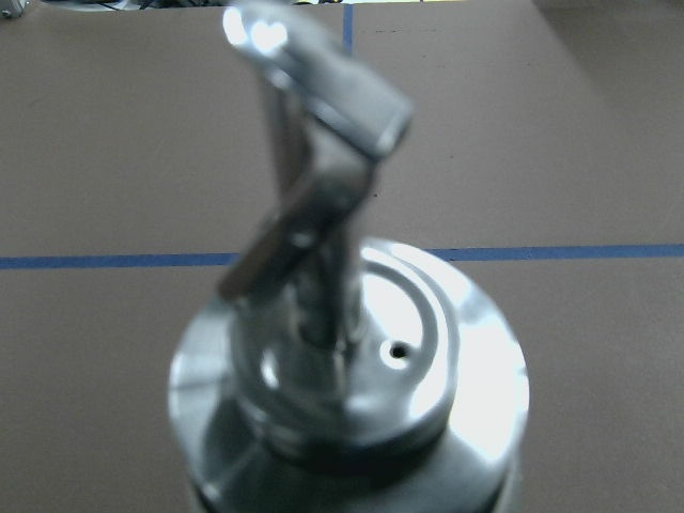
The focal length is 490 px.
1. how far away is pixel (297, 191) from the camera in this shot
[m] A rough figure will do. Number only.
0.12
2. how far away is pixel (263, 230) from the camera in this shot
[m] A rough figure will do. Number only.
0.13
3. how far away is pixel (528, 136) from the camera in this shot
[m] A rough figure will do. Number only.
0.39
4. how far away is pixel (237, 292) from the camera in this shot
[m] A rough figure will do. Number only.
0.14
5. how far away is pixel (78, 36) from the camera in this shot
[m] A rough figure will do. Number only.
0.54
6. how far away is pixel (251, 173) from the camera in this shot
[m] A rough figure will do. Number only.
0.37
